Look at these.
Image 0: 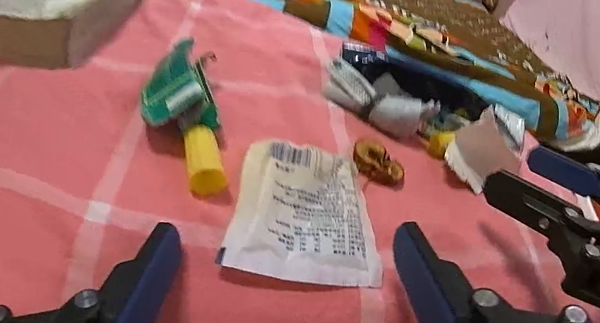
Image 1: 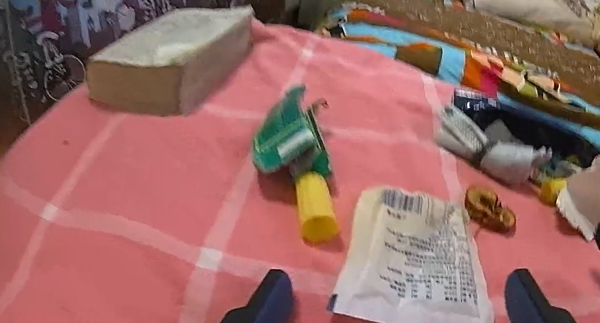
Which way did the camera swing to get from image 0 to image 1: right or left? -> Left
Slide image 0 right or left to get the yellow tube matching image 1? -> Right
